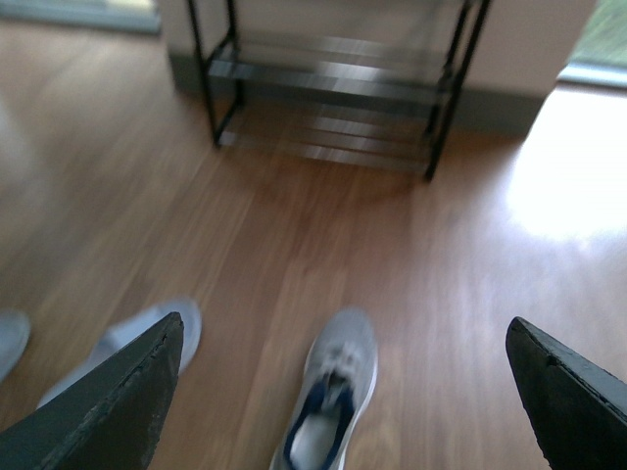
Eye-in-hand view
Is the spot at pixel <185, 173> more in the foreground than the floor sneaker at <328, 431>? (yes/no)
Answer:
No
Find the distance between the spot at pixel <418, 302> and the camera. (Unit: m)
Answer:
That's 0.613 meters.
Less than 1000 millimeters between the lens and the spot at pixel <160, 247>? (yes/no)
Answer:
Yes
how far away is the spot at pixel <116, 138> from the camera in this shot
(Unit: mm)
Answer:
It's 843 millimeters away.
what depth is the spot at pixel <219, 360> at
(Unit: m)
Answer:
Looks like 0.553 meters.
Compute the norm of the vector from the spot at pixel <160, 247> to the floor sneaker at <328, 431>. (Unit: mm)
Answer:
It comes to 418 millimeters.
